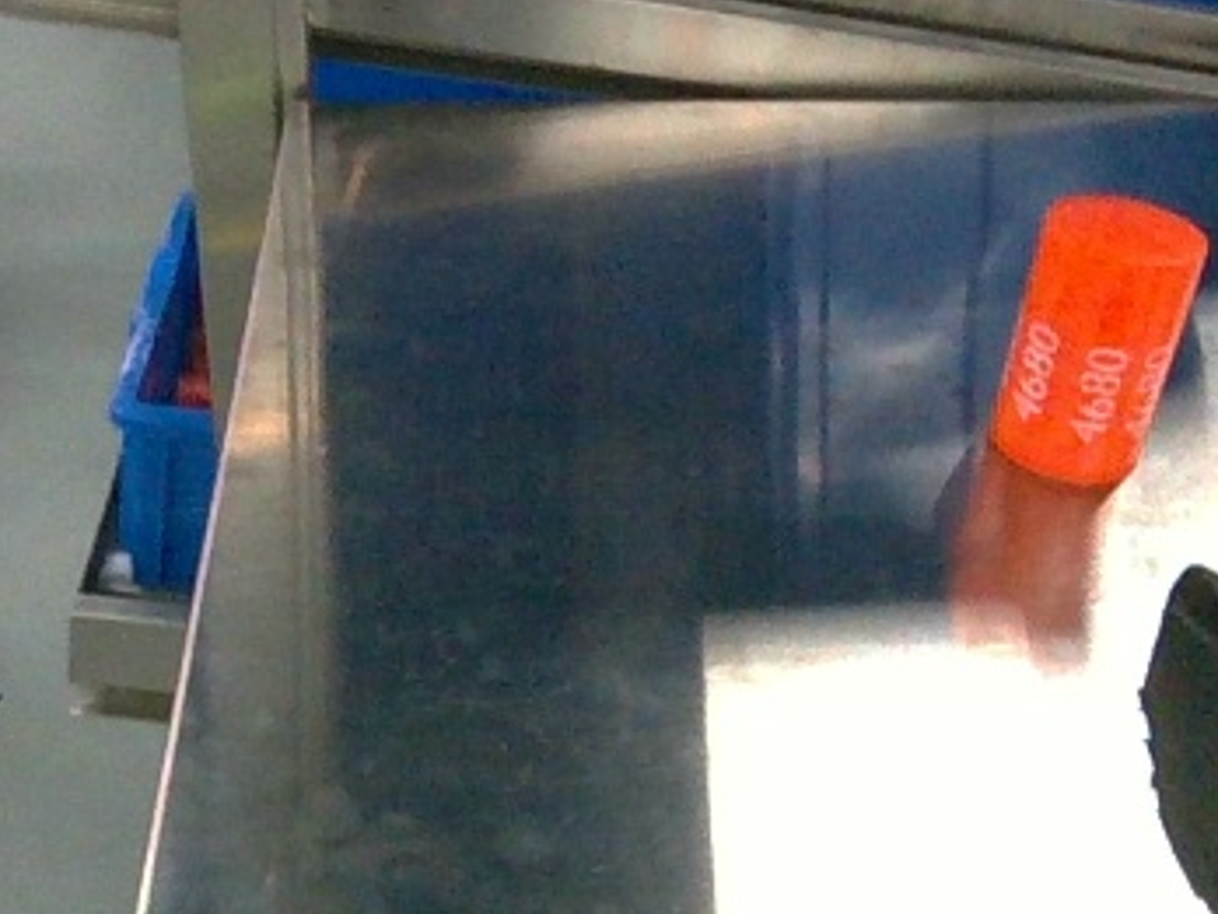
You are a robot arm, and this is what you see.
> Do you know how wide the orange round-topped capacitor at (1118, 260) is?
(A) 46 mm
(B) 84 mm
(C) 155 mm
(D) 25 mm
(A) 46 mm
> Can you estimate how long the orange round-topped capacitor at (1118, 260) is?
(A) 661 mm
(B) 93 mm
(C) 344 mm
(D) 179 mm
(B) 93 mm
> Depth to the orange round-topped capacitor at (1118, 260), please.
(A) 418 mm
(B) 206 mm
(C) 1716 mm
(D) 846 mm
(A) 418 mm
